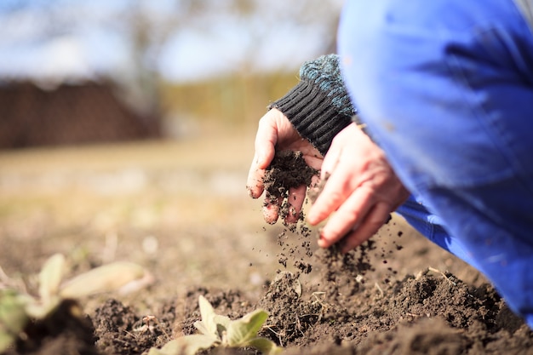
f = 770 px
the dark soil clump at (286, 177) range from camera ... 92cm
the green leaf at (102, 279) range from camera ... 76cm
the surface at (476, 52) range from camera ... 70cm
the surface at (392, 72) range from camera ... 71cm
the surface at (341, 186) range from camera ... 78cm
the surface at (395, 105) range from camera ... 71cm
